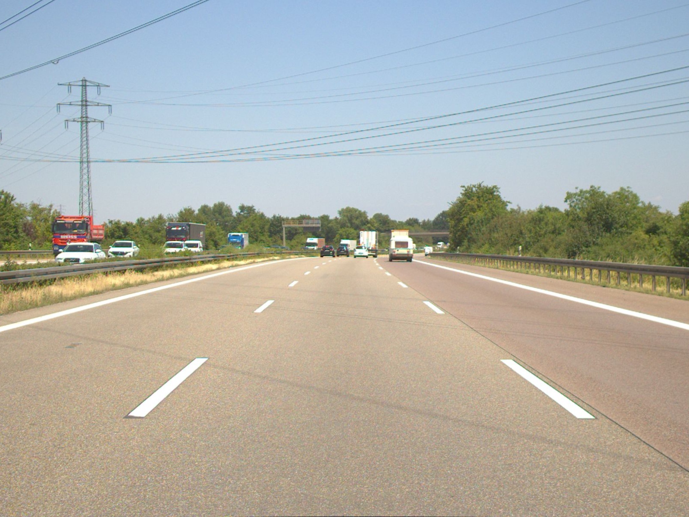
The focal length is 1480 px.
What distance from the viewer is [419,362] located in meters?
18.4

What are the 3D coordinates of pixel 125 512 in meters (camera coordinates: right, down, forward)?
(-1.23, 1.42, 8.34)

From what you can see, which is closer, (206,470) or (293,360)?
(206,470)

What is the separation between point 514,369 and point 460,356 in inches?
78.8

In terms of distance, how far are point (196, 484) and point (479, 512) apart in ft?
6.14

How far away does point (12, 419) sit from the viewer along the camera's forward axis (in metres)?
12.5

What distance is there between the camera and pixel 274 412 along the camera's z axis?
43.1ft

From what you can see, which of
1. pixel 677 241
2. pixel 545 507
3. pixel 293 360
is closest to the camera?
pixel 545 507

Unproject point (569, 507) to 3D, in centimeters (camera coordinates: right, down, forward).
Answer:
(131, 144, 858)

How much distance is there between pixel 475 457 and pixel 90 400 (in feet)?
16.0

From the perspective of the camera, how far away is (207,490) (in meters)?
8.97

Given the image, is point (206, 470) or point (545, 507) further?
point (206, 470)

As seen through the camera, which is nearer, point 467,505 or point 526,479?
point 467,505

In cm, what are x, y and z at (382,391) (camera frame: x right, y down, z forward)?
(38, 135, 1501)

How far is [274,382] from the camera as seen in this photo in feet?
52.0

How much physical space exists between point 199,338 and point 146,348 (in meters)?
2.43

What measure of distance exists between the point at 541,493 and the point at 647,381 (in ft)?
24.5

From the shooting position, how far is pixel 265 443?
1132cm

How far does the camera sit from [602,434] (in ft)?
38.7

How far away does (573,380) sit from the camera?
1620cm

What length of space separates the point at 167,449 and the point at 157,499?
2083 mm

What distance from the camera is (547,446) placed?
11017mm

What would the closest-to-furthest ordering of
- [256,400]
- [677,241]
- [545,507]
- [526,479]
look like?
[545,507]
[526,479]
[256,400]
[677,241]
